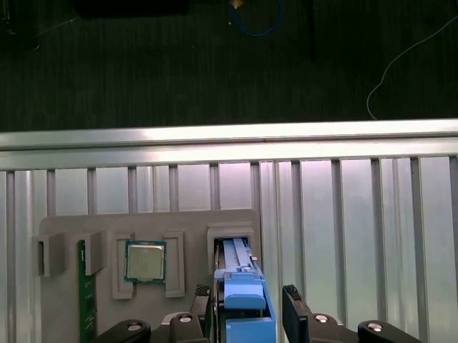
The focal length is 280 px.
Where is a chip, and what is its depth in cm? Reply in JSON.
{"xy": [145, 260], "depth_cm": 25.1}
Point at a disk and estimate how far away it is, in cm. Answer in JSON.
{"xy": [244, 304], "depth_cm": 11.5}
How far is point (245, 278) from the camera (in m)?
0.127
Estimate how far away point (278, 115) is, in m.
1.064
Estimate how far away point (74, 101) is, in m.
1.048
